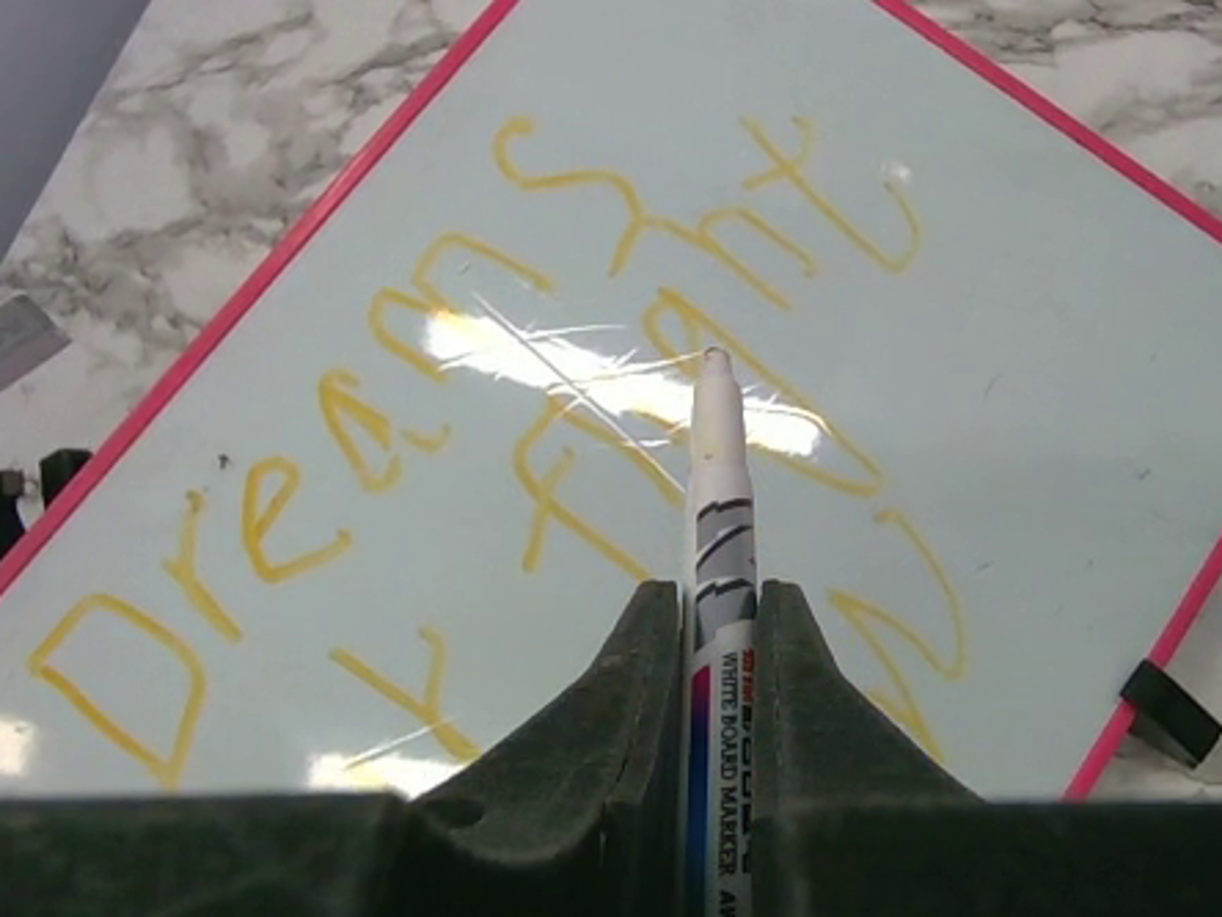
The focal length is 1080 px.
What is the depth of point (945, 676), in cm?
30.5
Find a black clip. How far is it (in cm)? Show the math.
Pixel: (1173, 722)
Edges: (1125, 681), (1207, 754)
Span in pixels = √((1207 - 1125)² + (754 - 681)²) = 110 px
True span ≈ 3.1 cm
Depth = focal length · true span / span in pixels = 1080 · 3.1 / 110 = 30.4 cm
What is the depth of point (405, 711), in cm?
29.0
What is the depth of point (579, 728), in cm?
9.4
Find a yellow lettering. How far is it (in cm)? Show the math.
Pixel: (166, 766)
Edges: (64, 619), (193, 731)
Span in pixels = √((193 - 64)² + (731 - 619)²) = 171 px
True span ≈ 4.6 cm
Depth = focal length · true span / span in pixels = 1080 · 4.6 / 171 = 29.1 cm
